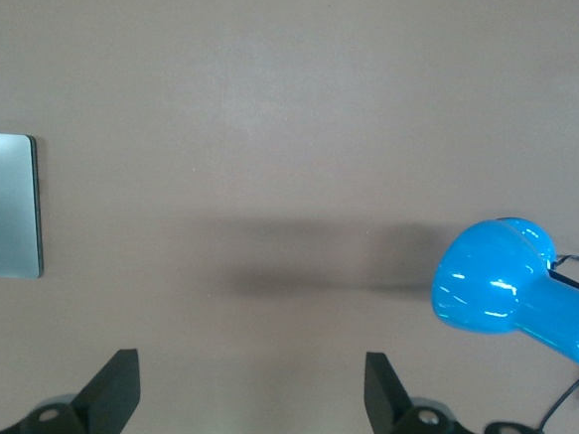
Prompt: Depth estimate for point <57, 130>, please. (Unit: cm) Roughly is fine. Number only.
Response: 54

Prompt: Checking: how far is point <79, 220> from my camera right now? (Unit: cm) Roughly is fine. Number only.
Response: 56

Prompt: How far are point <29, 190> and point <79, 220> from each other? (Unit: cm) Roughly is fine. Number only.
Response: 8

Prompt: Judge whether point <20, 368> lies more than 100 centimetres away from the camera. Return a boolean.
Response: False

